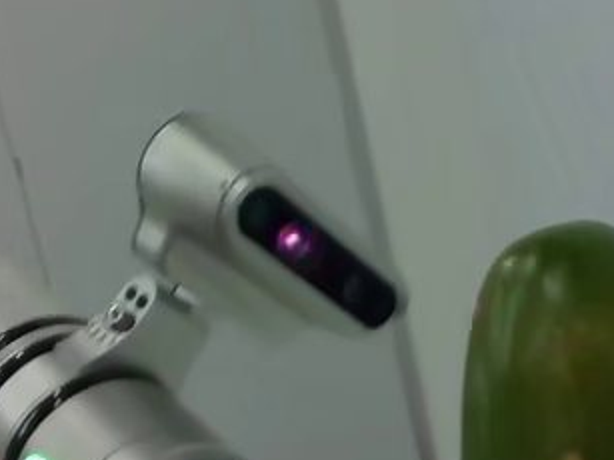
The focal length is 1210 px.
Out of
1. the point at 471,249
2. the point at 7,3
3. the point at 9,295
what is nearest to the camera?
the point at 9,295

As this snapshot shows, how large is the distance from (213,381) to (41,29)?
445 millimetres

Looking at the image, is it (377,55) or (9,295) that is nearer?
(9,295)

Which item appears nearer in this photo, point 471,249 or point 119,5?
point 471,249

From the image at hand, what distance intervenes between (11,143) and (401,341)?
1.670 ft

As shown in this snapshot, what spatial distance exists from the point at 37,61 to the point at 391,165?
423 mm

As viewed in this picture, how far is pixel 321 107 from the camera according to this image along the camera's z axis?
1.425 meters

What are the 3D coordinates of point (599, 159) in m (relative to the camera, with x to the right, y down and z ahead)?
(0.186, -0.045, 0.768)

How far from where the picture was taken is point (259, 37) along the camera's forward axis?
1.417m

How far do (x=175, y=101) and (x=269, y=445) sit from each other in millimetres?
421

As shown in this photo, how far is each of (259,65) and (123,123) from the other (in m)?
0.169

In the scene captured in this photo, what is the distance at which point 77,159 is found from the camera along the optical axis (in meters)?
1.388

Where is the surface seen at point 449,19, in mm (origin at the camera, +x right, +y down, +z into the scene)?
(115, -170, 989)

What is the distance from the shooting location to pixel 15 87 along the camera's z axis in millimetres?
1380

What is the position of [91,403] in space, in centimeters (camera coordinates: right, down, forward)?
(-6.5, 5.2, 36.7)

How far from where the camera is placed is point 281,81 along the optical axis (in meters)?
1.420

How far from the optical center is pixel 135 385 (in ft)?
1.241

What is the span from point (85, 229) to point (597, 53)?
0.785 metres

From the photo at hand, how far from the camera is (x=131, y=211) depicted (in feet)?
4.576

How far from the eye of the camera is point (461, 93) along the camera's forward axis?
1.000m

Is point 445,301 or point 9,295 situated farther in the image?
point 445,301

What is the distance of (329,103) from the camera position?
1426 millimetres

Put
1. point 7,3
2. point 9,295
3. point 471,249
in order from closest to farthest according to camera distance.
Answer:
point 9,295 → point 471,249 → point 7,3
